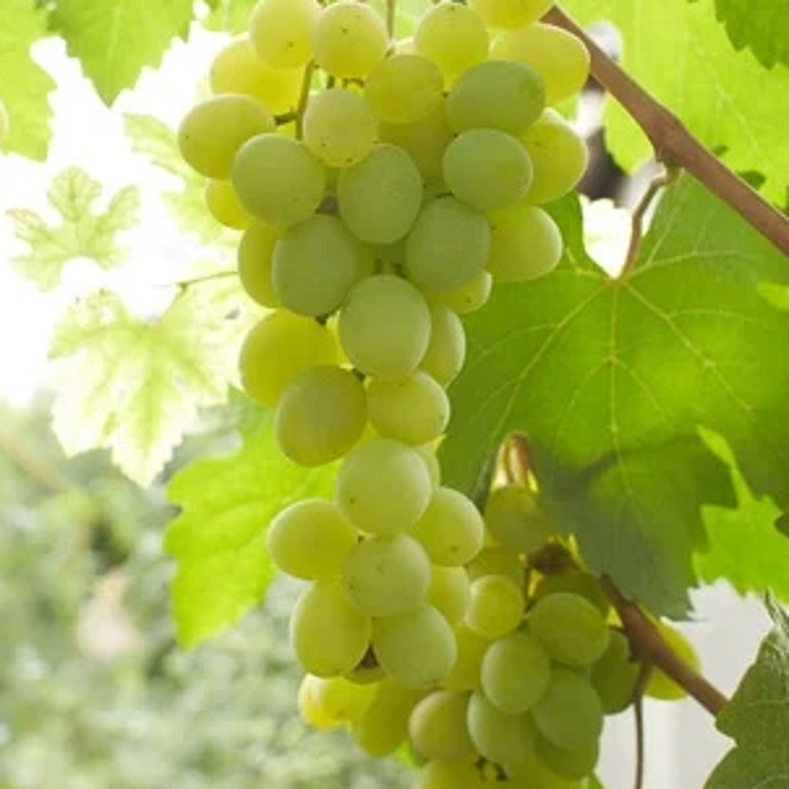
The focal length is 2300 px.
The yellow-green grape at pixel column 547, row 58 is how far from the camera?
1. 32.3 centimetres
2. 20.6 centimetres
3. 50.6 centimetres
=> 3. 50.6 centimetres
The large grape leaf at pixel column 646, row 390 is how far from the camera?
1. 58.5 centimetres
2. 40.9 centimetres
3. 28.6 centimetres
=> 1. 58.5 centimetres
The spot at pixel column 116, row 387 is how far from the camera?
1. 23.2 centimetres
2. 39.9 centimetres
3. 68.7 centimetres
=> 3. 68.7 centimetres
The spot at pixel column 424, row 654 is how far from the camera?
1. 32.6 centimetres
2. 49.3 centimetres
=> 2. 49.3 centimetres
